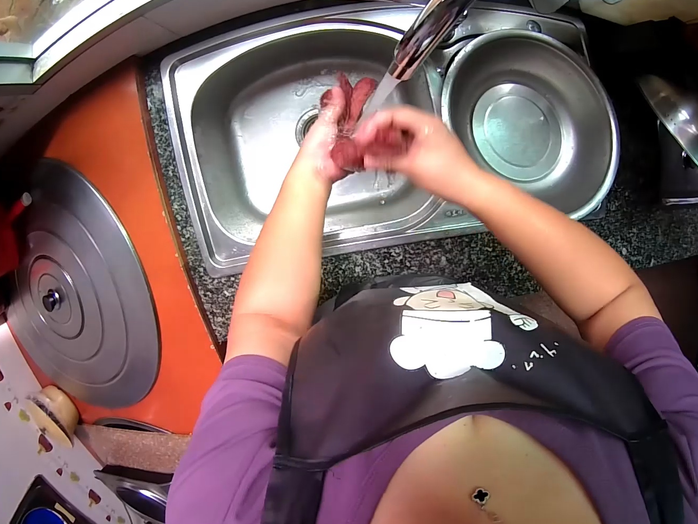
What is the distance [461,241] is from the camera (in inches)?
21.75

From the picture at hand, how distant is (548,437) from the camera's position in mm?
163

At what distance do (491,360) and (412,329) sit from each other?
6.6cm

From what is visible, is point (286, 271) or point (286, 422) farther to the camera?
point (286, 271)

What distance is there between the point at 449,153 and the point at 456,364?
197 mm

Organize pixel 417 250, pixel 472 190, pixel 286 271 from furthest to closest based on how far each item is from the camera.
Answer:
pixel 417 250 → pixel 286 271 → pixel 472 190

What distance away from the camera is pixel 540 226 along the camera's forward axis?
0.276 metres

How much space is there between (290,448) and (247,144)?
65.5cm

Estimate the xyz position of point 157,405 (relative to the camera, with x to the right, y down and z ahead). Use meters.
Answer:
(-0.486, 0.353, 0.661)

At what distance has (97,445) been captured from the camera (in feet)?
2.481

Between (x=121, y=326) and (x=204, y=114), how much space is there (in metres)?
0.475

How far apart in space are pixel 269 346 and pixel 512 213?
0.271 m

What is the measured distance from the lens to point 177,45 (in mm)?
427

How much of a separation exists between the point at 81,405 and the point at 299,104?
108.6cm

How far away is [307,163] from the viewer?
41.5cm

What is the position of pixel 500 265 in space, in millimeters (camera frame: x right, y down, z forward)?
(283, 2, 566)

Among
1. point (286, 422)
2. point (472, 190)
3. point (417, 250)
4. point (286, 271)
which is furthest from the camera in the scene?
point (417, 250)

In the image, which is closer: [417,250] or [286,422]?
[286,422]

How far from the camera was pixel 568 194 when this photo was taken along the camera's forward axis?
1.691ft

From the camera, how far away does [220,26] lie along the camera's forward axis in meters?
0.423

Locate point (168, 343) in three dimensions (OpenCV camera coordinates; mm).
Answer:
(-381, 167, 599)

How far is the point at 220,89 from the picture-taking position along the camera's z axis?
0.523 meters

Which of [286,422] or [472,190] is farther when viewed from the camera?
[472,190]
